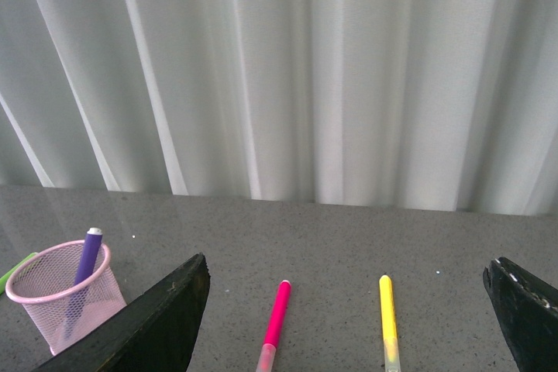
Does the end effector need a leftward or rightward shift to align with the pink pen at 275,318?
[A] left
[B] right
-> [A]
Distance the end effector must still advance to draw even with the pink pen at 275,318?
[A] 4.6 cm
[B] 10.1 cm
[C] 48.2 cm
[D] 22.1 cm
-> [D]
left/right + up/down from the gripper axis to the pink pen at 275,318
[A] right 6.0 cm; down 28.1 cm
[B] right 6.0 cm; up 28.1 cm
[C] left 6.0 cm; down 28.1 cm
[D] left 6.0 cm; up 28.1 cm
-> [C]
